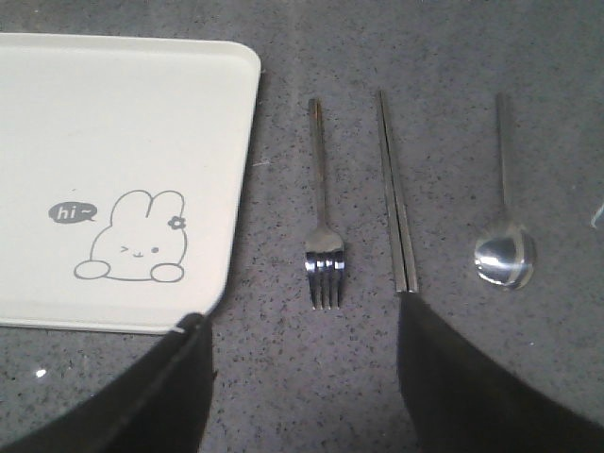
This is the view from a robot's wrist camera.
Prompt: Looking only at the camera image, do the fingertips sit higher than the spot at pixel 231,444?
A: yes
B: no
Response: A

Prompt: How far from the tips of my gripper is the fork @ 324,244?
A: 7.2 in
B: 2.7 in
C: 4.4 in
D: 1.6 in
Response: A

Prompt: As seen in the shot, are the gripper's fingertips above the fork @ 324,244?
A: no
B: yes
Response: A

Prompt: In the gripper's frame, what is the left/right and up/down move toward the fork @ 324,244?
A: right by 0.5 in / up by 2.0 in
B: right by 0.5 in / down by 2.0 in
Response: B

